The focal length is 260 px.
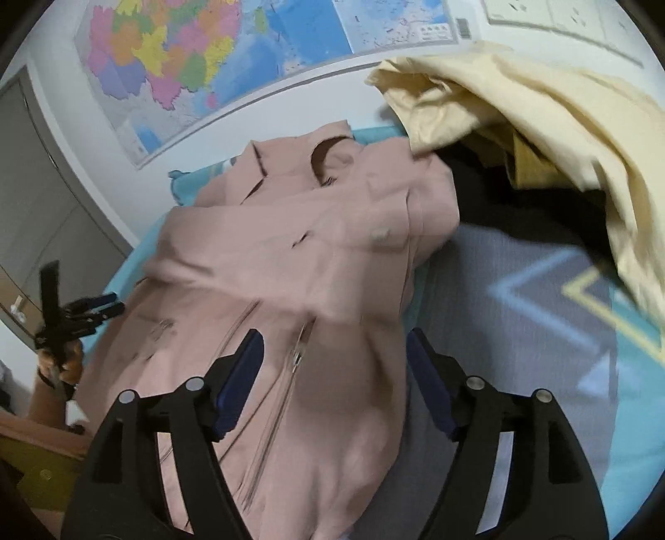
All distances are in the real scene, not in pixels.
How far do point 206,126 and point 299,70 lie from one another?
9.52 inches

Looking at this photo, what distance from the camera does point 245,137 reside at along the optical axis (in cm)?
40.7

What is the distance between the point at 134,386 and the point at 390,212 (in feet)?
0.964

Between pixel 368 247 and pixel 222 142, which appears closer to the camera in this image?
pixel 368 247

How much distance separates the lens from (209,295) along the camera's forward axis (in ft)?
0.825

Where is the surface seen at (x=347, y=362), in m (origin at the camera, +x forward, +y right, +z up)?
(0.145, 0.008, -0.054)

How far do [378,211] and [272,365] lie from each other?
0.136 m

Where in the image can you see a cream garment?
[540,104]

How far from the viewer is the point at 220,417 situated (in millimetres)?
62

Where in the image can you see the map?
(175, 62)

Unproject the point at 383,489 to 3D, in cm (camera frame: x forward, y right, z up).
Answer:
(11.1, 3.0, -13.1)

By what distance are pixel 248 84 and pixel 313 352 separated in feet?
1.305

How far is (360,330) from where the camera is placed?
160 millimetres

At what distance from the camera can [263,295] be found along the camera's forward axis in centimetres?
21.3

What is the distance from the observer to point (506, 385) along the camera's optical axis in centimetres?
12.6

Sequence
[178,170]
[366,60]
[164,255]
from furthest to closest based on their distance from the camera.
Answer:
[178,170], [164,255], [366,60]

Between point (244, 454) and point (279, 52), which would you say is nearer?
point (244, 454)

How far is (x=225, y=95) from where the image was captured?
33.8 cm

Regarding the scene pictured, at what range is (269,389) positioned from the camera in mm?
157
